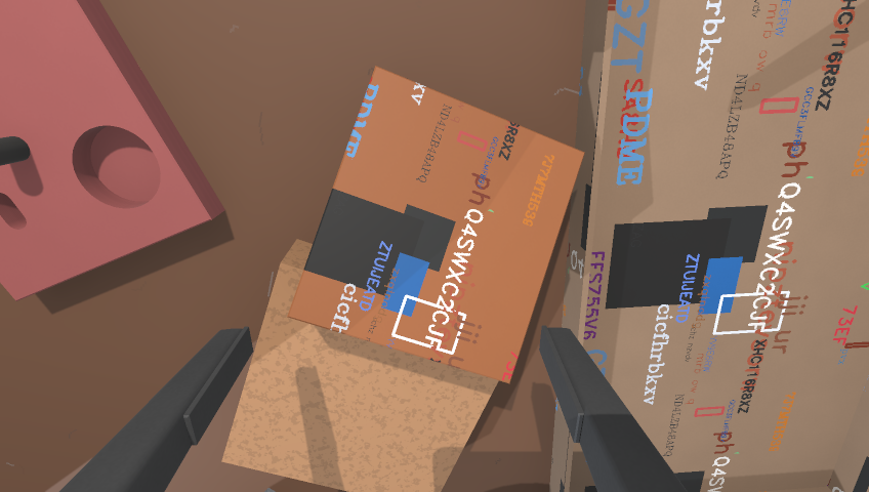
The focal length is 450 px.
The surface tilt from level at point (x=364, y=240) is 21 deg.
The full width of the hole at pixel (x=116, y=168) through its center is 3.0 centimeters.
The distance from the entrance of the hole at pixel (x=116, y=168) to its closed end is 1.0 centimeters.
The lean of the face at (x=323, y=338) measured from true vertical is 90 deg.
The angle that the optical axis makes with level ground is 69 deg.
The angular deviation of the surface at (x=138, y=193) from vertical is 90 deg.
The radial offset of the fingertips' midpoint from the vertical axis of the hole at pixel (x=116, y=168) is 10.8 centimeters.
